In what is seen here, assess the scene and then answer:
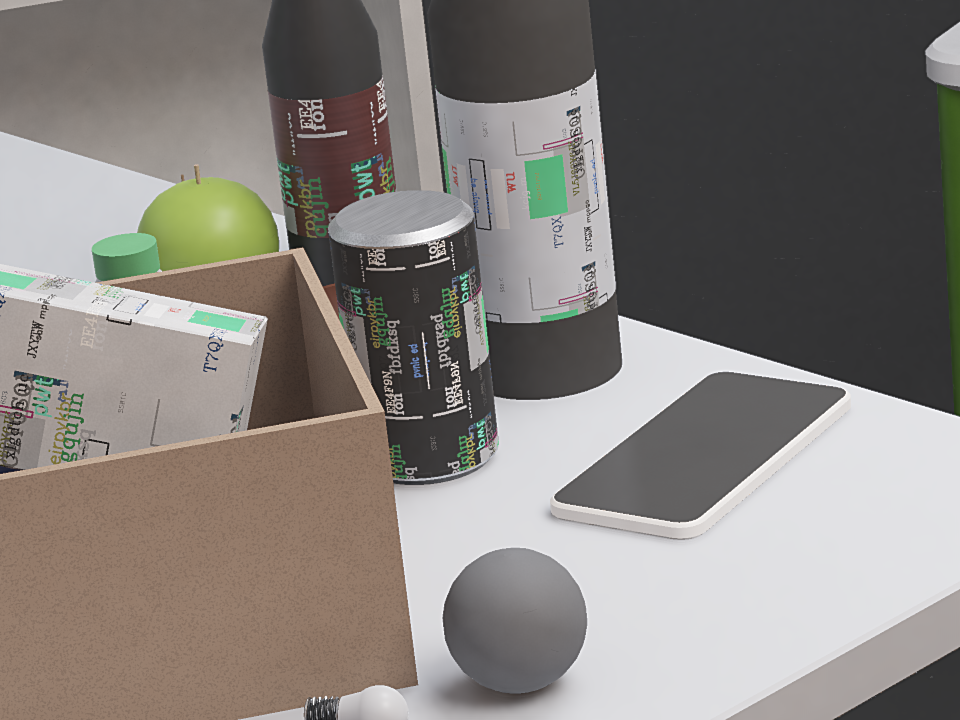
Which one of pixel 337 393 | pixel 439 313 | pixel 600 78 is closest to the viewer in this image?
pixel 337 393

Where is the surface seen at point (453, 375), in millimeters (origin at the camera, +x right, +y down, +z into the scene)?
(-12, 7, 1484)

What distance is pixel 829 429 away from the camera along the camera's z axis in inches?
59.61

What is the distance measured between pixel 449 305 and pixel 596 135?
13.6 centimetres

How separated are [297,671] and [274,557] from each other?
5.1cm

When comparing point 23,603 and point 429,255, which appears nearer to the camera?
point 23,603

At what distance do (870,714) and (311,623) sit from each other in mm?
1361

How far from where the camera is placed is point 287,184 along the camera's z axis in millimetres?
1709

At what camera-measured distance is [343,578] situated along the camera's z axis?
51.14 inches

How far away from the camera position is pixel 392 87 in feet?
8.92

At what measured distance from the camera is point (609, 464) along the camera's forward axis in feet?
4.87

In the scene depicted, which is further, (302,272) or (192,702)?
(302,272)

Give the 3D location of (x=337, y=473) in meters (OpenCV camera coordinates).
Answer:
(-0.055, 0.044, 1.283)

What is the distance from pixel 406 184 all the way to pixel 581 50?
47.56 inches

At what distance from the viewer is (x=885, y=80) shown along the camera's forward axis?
4.08 m

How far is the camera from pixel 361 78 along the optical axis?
1.68 meters

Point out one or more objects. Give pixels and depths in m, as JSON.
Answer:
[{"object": "can", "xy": [419, 328], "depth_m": 1.470}, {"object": "ball", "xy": [514, 620], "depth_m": 1.275}]

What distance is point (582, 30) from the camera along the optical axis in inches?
60.38
